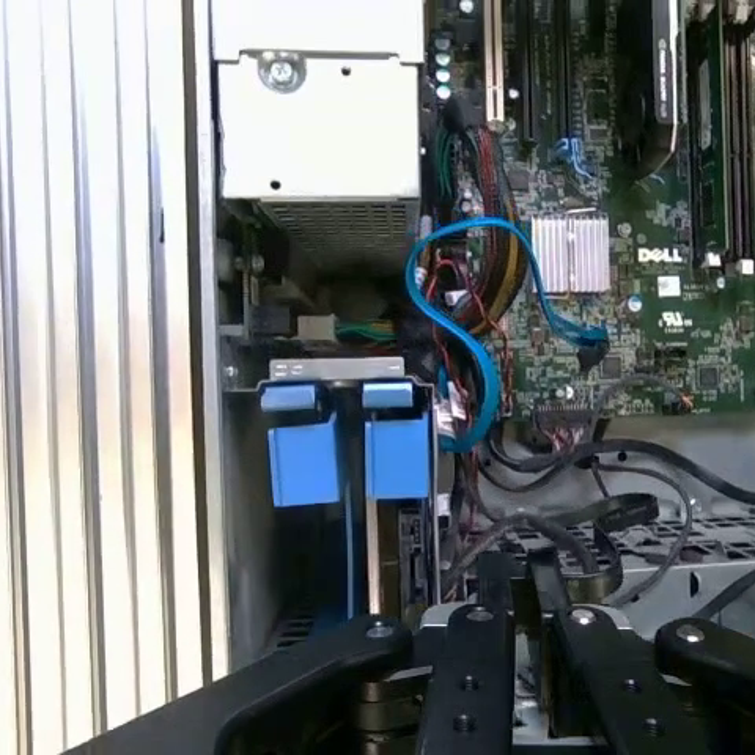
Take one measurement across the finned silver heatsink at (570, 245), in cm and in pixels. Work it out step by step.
True size ≈ 4.3 cm
Edge pixels: (569, 214), (572, 291)
Apparent size = sqrt((572 - 569)^2 + (291 - 214)^2) = 77 px
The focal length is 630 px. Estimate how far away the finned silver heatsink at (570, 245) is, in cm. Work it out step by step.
Distance = focal length * true size / apparent size = 630 * 4.3 / 77 = 35.2 cm
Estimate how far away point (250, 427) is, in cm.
23.2
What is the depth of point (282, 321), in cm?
22.3
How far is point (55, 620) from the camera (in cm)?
34.6
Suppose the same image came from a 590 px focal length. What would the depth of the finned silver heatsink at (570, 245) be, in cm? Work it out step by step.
Distance = focal length * true size / apparent size = 590 * 4.3 / 77 = 32.9 cm
